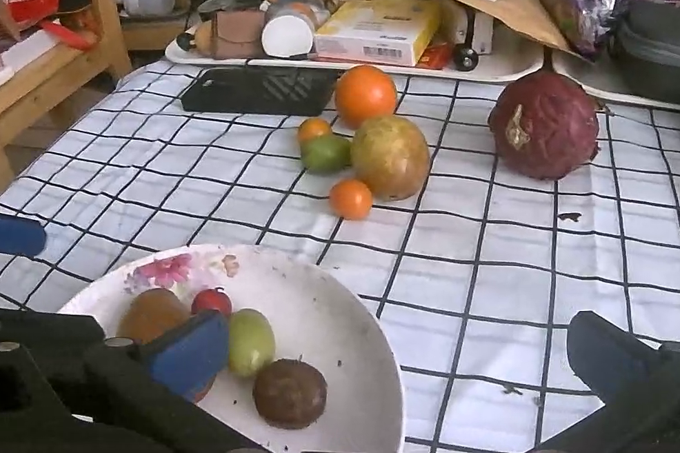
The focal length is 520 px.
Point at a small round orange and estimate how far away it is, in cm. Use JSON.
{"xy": [350, 199], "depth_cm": 33.5}
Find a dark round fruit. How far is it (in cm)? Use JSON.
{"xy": [289, 389], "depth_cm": 21.4}
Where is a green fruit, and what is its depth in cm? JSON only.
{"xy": [251, 334], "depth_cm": 23.4}
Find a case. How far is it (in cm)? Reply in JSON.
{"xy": [676, 53], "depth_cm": 39.1}
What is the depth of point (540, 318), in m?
0.273
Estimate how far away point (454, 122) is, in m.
0.438
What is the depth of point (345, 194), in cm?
33.6
